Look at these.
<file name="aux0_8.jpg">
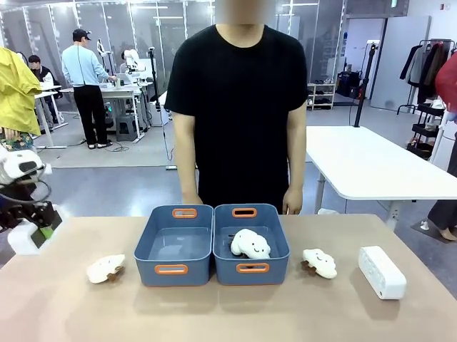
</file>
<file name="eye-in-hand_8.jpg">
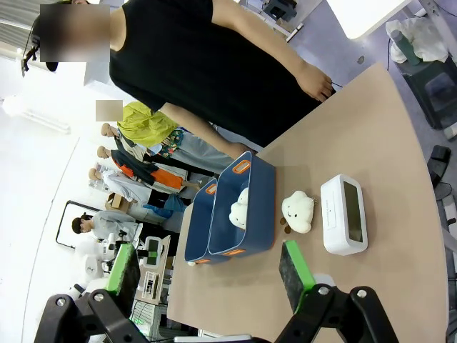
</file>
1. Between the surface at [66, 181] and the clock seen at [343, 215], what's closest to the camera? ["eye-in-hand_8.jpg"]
The clock seen at [343, 215]
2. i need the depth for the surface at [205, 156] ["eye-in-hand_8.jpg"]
2.5 meters
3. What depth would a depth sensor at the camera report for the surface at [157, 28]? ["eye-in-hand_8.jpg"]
0.6 meters
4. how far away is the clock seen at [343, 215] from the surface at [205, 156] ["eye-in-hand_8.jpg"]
2.1 meters
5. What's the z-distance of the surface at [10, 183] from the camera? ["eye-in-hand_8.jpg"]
3.8 meters
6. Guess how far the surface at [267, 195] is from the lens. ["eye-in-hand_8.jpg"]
0.7 meters
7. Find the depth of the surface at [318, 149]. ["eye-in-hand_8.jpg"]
0.6 meters
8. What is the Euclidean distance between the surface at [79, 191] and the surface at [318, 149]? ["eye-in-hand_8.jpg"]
5.5 meters
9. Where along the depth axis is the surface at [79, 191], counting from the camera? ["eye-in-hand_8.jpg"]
4.9 meters
